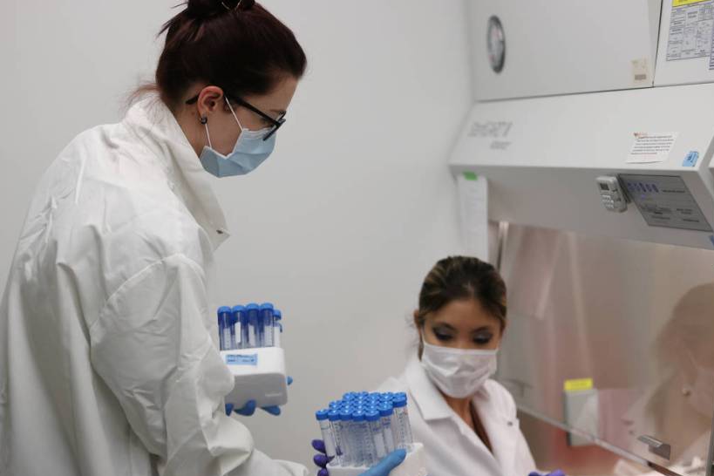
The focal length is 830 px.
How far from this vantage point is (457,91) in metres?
2.60

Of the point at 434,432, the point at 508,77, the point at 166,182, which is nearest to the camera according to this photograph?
the point at 166,182

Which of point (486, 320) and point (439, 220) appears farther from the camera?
point (439, 220)

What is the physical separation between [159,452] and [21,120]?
1.15m

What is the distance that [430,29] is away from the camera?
2549 mm

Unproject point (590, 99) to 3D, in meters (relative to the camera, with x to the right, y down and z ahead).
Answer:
(0.56, -0.33, 2.01)

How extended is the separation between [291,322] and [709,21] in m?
1.37

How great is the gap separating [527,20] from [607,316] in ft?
2.79

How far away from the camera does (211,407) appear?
1.30m

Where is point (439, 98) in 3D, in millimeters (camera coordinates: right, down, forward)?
(256, -429, 2578)

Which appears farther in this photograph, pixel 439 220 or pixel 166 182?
pixel 439 220

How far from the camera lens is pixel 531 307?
2.60 meters

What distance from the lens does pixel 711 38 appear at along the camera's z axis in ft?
5.36

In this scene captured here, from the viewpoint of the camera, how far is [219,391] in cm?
133

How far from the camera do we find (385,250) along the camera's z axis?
255cm

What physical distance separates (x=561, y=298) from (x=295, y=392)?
0.85m

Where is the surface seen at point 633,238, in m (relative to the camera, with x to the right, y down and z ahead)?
(0.66, 0.00, 1.99)

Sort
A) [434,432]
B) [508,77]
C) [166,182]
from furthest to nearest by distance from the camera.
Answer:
[508,77]
[434,432]
[166,182]

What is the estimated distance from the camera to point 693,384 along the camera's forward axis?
202cm

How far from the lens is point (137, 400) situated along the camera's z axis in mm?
1281

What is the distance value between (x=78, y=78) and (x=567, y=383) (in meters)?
1.63

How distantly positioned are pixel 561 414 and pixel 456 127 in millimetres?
934

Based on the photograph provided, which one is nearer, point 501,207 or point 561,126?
point 561,126
